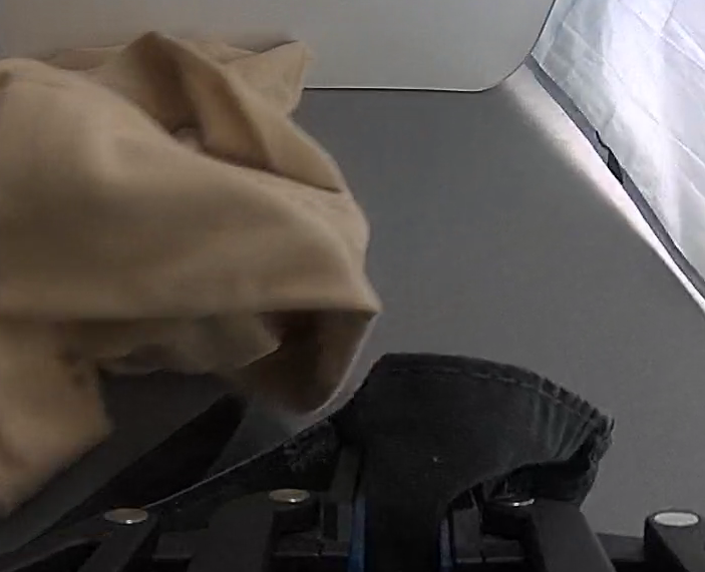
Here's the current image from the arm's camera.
Query: Depth estimate for pixel column 257, row 253, please. Roughly is fine.
Result: about 24 cm
Query: please estimate depth for pixel column 657, row 405
Roughly is fine.
Result: about 42 cm
Query: How far from the camera would you say pixel column 274, row 254 is? Roughly is fine.
Result: about 25 cm
Query: For this image, determine the depth of pixel column 37, row 232. Roughly is fine.
Result: about 22 cm
